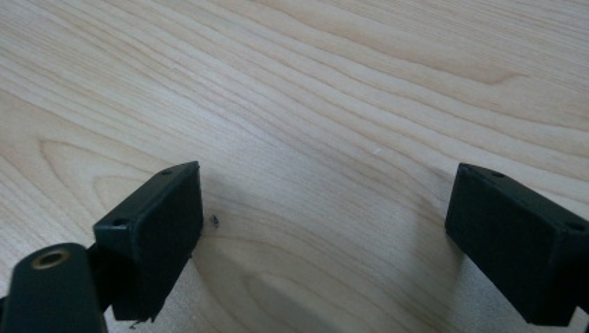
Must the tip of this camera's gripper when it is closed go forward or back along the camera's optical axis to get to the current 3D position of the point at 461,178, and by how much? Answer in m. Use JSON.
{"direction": "back", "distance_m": 0.029}

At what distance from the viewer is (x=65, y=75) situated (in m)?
0.13

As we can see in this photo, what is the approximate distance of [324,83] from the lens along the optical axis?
0.13 metres

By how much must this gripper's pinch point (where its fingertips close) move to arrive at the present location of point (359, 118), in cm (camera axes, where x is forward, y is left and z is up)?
(0.9, -1.7, 2.6)

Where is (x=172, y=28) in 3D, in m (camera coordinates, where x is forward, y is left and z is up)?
(0.147, 0.059, 0.068)

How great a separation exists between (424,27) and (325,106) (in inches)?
2.75

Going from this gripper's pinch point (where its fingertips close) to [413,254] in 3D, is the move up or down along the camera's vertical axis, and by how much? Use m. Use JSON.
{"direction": "down", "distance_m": 0.022}

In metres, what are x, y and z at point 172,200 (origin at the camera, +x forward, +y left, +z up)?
(0.074, 0.030, -0.008)

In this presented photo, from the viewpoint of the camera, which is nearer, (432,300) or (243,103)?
(432,300)

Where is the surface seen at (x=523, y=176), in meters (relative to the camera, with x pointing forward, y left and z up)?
(0.109, -0.084, -0.004)

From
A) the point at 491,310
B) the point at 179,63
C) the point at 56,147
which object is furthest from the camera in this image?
the point at 179,63

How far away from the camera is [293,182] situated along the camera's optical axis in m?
0.11

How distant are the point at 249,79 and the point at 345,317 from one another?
9.9 centimetres

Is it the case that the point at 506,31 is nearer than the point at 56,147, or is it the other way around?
the point at 56,147

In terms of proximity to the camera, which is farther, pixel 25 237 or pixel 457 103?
pixel 457 103

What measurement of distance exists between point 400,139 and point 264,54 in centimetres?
7.2

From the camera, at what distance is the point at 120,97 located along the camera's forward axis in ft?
0.42

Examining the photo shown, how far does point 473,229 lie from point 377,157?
0.141 feet

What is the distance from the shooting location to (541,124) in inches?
4.72

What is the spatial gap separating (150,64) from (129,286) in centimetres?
10.8

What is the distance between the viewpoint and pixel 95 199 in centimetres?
10.6

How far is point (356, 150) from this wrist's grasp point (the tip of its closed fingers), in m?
0.02

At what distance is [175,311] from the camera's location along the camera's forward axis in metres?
0.09

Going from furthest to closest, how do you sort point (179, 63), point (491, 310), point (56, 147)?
point (179, 63) → point (56, 147) → point (491, 310)

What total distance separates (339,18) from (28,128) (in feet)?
0.48

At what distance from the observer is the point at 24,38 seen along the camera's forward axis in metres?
0.14

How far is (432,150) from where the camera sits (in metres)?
0.11
